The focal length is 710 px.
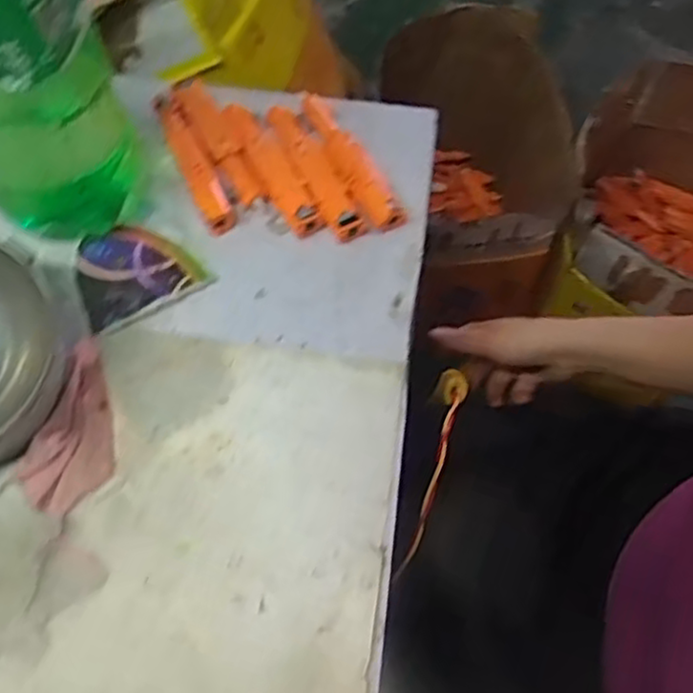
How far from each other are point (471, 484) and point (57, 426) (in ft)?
0.931

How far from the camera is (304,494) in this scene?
421 mm

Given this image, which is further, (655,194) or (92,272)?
(655,194)

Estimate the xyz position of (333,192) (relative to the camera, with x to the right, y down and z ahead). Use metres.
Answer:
(-0.009, -0.105, 0.488)

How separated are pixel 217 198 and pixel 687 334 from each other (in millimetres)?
340

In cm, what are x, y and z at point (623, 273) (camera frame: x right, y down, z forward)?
(32.7, -8.6, 84.3)

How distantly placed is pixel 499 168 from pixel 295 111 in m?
0.714

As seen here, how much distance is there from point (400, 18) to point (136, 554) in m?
1.225

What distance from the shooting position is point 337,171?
19.48 inches

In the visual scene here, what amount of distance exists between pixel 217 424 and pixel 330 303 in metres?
0.109

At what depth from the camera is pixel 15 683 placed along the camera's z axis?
375 millimetres

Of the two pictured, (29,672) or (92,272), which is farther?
(92,272)

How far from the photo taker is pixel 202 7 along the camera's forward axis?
0.566 metres

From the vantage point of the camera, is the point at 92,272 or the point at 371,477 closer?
the point at 371,477

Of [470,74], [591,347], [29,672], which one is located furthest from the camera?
[470,74]

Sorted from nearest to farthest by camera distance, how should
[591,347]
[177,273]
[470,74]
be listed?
[177,273] → [591,347] → [470,74]

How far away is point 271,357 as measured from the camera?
45.9 centimetres

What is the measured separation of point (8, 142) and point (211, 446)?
0.207 metres

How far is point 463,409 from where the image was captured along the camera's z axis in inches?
21.31

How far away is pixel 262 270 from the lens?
477mm

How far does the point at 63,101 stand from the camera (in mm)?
393

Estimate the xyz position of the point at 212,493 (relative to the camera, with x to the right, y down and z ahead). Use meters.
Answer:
(-0.079, 0.086, 0.418)

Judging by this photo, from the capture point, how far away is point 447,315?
99.3 centimetres
